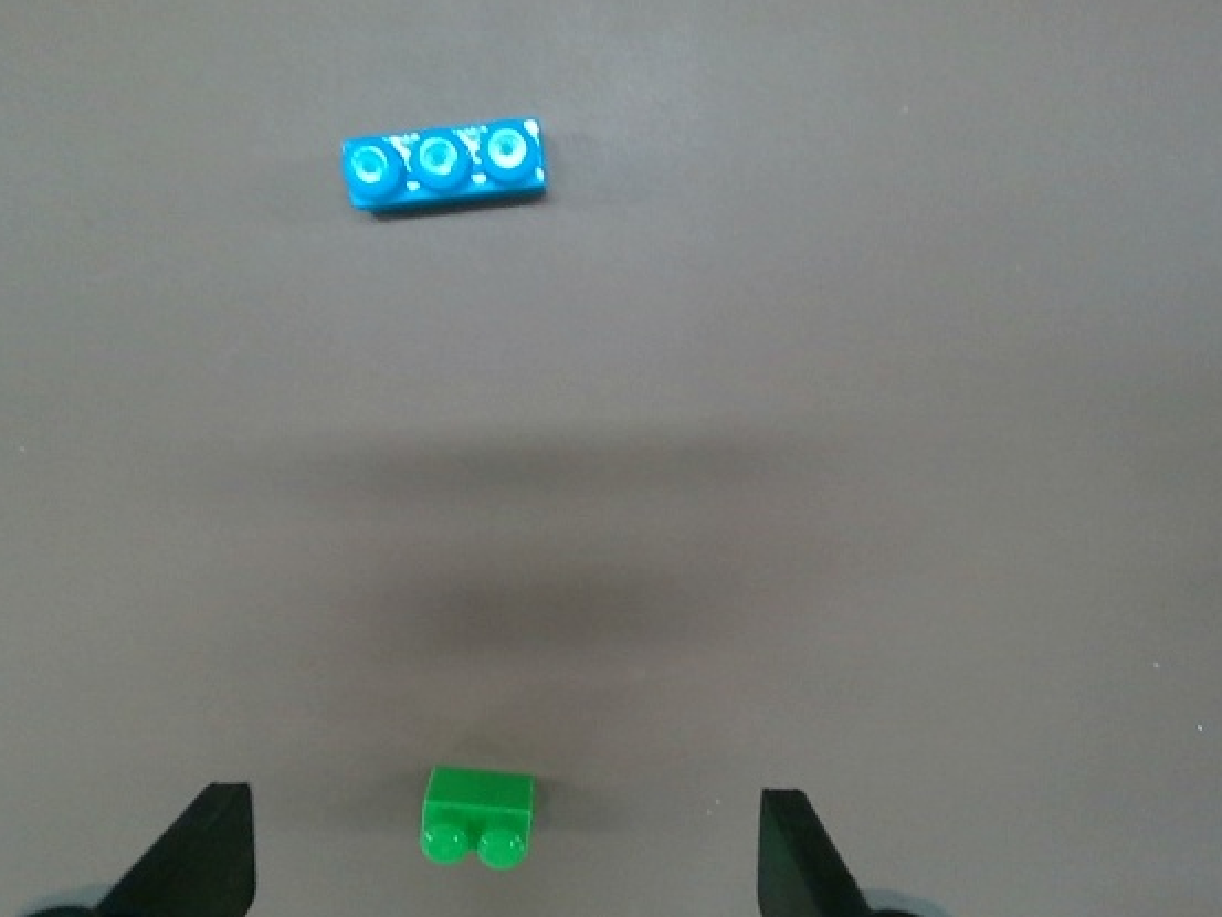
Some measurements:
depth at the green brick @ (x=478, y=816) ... 0.49 m
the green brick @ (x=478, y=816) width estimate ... 0.06 m
